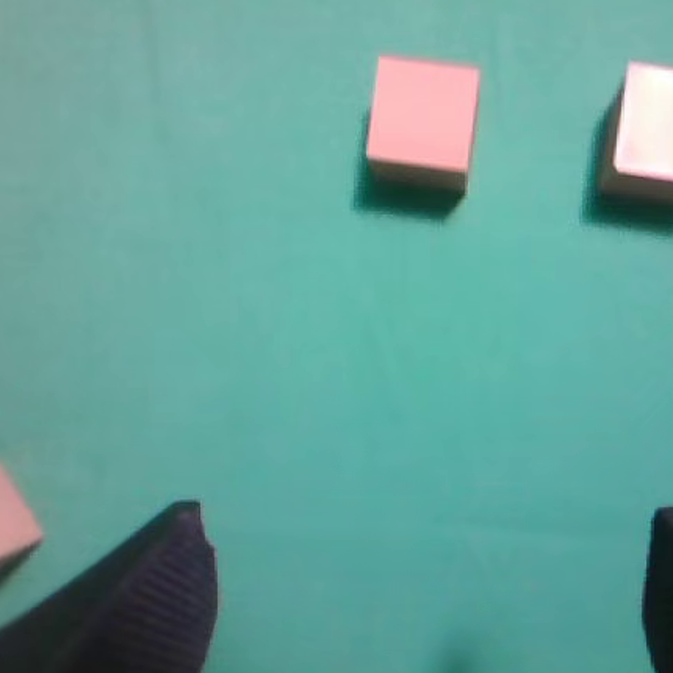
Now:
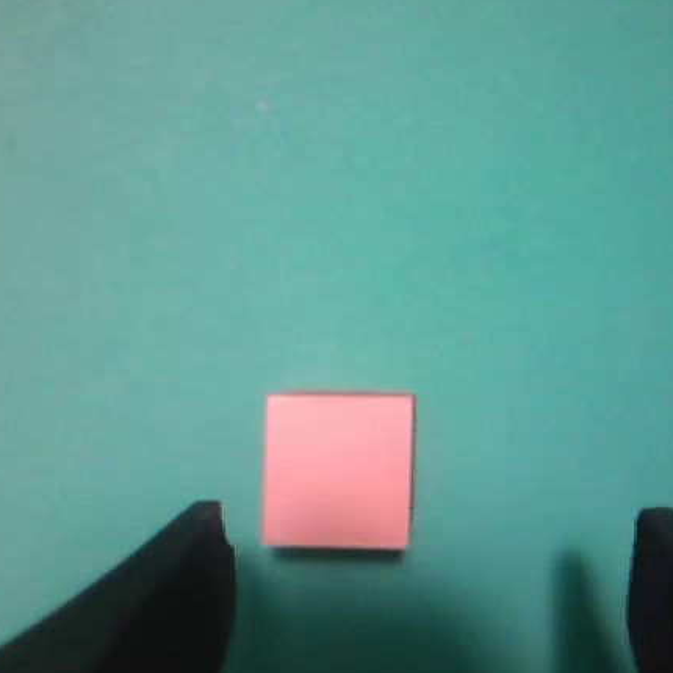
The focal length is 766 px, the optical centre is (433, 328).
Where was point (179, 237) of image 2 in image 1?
out of view
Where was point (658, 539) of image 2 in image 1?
on the gripper
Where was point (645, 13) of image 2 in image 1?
out of view
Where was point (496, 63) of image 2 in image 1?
out of view
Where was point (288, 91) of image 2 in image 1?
out of view
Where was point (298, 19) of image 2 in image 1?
out of view
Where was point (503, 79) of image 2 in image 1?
out of view
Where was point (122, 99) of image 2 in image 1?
out of view
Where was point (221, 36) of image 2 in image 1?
out of view
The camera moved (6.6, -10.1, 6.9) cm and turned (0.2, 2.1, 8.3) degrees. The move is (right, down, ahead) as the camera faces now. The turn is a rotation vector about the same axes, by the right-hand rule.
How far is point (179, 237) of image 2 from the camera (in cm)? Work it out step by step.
Match in image 1: out of view, so can't triangulate
Depth ≈ 19.0 cm
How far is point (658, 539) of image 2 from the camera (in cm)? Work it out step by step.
Match in image 1: it moves with the camera, so can't triangulate
Depth ≈ 11.0 cm
